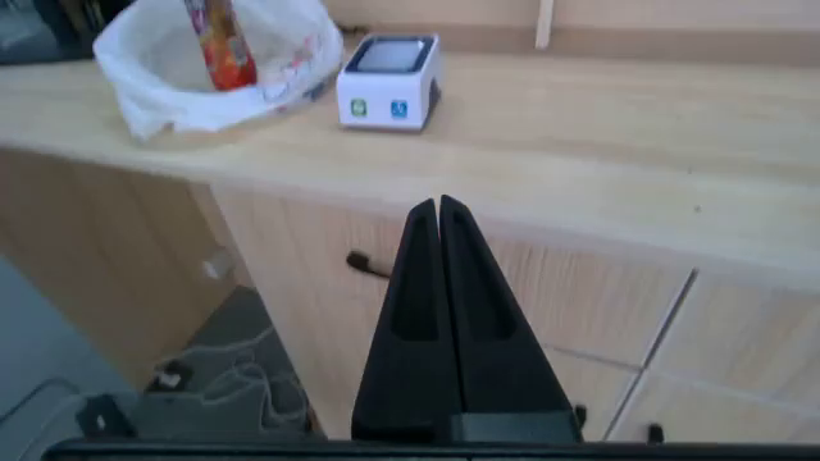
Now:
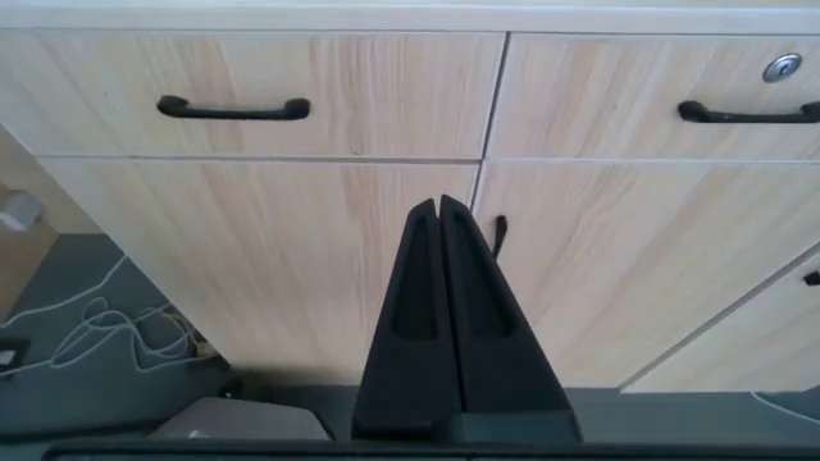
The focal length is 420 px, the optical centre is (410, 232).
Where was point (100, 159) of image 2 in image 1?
[291, 282]
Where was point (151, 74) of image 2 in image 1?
[349, 238]
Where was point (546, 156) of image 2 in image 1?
[725, 385]
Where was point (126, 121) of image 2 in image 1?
[319, 263]
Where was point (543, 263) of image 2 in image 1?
out of view
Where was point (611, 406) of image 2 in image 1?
out of view
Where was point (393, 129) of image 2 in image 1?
[550, 321]
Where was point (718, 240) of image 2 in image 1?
out of view
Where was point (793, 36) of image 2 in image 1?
out of view
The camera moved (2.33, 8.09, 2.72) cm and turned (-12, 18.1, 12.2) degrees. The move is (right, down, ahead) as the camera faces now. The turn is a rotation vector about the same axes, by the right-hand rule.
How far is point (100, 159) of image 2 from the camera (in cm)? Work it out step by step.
Match in image 1: (291, 282)
Lens distortion: small
With the camera's turn undone = (291, 282) rotated by (12, -18.1, -12.2) degrees = (137, 238)
Disparity in y = 238 - 159 = 79 px
Pixels from centre = 238 - 232 = 6 px
Depth = (focal length * move down - pixels from centre * move ahead) / disparity = (420 * 8.09 - 6 * 2.72) / 79 = (3397.8 - 16.32) / 79 = 3381.48 / 79 = 42.8 cm
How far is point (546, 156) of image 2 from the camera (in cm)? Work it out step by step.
Match in image 1: (725, 385)
Lens distortion: small
With the camera's turn undone = (725, 385) rotated by (12, -18.1, -12.2) degrees = (558, 232)
Disparity in y = 232 - 156 = 76 px
Pixels from centre = 232 - 232 = 0 px
Depth = (focal length * move down - pixels from centre * move ahead) / disparity = (420 * 8.09 - 0 * 2.72) / 76 = (3397.8 - 0) / 76 = 3397.8 / 76 = 44.7 cm
